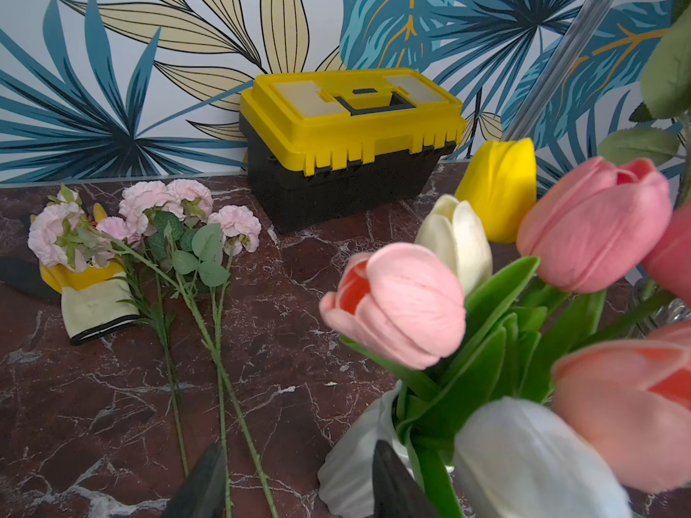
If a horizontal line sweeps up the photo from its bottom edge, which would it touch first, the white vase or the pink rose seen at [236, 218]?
the white vase
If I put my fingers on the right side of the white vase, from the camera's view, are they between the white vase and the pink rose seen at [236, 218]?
no
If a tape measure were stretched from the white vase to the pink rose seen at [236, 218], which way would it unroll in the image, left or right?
left
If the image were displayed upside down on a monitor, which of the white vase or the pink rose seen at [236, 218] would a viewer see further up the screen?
the white vase
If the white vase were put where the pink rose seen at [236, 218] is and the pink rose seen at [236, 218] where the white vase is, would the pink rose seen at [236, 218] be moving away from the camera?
no
